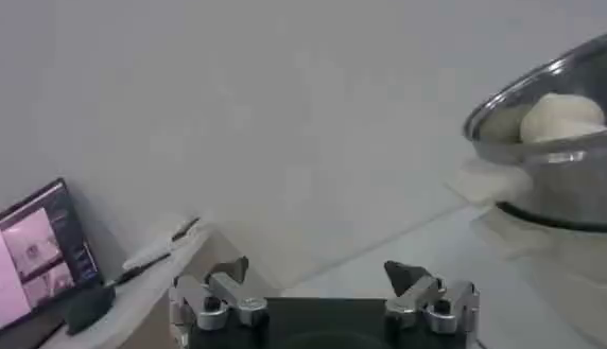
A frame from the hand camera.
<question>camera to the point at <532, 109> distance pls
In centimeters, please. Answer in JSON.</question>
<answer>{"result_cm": 40.1}</answer>
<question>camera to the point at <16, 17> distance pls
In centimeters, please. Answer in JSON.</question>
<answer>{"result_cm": 70.0}</answer>
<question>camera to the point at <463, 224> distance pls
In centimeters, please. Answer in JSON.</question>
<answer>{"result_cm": 62.4}</answer>
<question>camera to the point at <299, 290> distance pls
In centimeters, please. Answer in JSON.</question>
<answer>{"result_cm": 74.0}</answer>
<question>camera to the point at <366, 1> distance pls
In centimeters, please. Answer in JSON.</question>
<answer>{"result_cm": 60.3}</answer>
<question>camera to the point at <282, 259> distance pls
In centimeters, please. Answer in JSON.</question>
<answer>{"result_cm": 76.2}</answer>
